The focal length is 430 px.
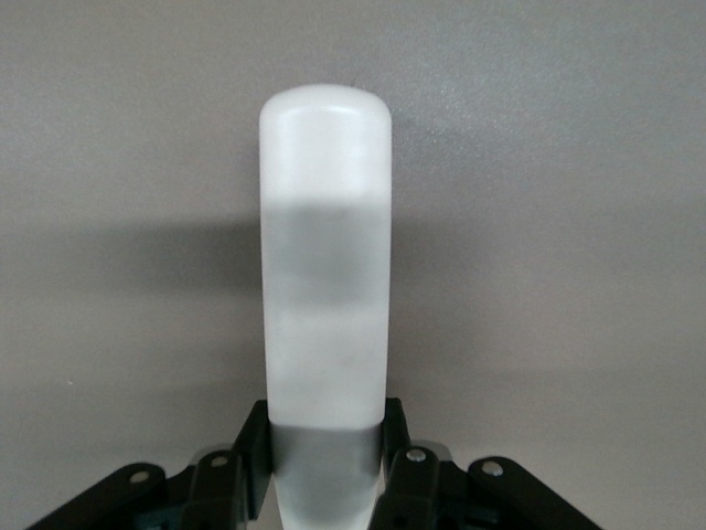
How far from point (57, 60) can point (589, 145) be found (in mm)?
207

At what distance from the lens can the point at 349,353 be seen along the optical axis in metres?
0.128

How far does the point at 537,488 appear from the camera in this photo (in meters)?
0.101

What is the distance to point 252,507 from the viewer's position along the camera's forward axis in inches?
4.85

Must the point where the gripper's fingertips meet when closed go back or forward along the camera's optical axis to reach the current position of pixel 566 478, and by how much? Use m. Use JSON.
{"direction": "forward", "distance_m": 0.032}

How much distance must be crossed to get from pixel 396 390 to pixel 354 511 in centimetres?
5.7

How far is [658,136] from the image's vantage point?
16.2 cm

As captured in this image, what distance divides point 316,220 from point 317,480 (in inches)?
3.27

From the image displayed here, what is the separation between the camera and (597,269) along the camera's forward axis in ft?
0.571

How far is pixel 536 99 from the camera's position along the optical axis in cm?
16.0

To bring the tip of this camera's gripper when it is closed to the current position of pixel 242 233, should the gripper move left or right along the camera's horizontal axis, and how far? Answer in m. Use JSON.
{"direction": "left", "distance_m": 0.036}

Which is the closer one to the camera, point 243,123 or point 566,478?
point 243,123

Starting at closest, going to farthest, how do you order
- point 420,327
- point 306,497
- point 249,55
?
1. point 306,497
2. point 249,55
3. point 420,327

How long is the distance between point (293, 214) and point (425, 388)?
0.107 meters

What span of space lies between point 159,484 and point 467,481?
0.079 m

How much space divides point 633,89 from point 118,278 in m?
0.219

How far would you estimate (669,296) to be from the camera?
6.91 inches

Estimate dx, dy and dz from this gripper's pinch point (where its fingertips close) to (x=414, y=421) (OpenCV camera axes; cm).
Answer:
(3.7, 1.0, 2.7)

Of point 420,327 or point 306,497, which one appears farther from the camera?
point 420,327

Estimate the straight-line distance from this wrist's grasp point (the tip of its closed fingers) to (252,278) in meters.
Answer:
0.066

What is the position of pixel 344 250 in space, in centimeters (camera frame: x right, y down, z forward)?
(-0.3, -0.5, 12.2)

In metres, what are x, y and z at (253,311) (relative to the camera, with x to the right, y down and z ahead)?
(-0.044, 0.019, 0.182)

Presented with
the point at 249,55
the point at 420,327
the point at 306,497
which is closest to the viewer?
the point at 306,497

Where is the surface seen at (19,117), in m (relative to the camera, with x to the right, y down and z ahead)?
(-0.133, -0.059, 0.167)

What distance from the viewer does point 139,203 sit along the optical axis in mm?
173

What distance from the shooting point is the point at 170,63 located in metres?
0.161

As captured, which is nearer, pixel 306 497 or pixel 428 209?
pixel 306 497
